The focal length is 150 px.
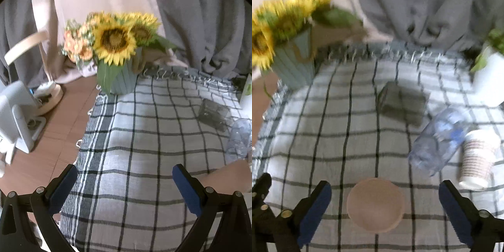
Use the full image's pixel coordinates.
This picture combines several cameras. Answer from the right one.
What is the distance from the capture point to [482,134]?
0.22 metres

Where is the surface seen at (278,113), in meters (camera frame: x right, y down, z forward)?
(-0.260, -0.038, 0.344)

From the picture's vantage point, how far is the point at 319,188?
9.8cm

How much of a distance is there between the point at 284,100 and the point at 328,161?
24.3 centimetres

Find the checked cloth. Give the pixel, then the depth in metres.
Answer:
[332,143], 0.290 metres

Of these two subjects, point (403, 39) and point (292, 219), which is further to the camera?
point (403, 39)

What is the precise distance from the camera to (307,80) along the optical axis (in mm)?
387

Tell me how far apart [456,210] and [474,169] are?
0.17m

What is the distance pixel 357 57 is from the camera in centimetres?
44.8

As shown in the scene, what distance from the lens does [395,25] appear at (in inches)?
15.24

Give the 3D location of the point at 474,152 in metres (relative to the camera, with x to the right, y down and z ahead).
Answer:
(0.161, 0.041, 0.217)

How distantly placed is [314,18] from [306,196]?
40.3cm

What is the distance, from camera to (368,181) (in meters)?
0.15

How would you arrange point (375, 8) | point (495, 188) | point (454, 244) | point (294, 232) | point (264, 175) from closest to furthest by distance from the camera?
point (294, 232) < point (264, 175) < point (454, 244) < point (495, 188) < point (375, 8)

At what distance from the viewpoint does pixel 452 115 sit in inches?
9.33

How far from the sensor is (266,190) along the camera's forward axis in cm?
11.9

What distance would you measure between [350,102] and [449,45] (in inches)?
13.88

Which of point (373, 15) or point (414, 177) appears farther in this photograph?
point (373, 15)
